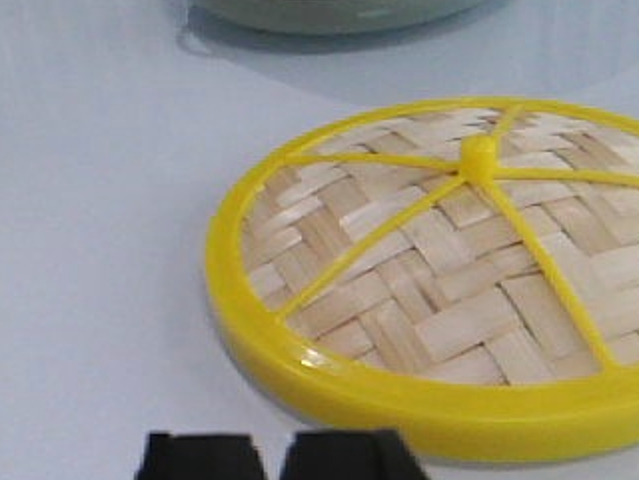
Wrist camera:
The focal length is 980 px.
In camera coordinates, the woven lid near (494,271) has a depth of 0.346 m.
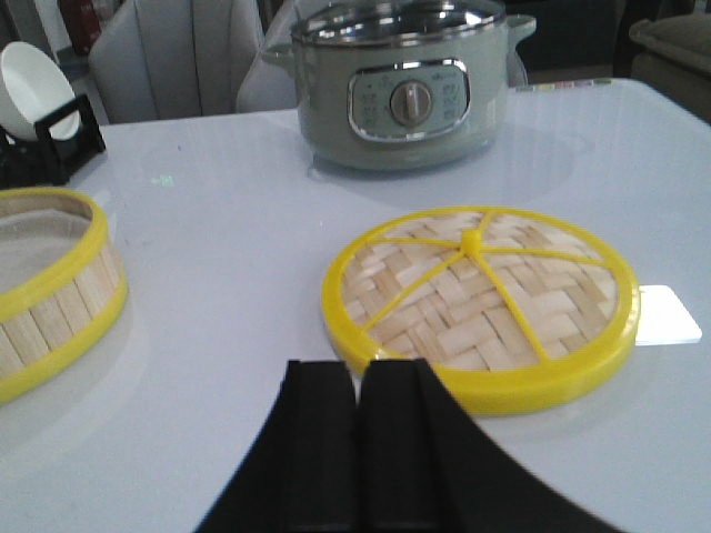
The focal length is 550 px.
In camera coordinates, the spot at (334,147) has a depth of 0.601 m.
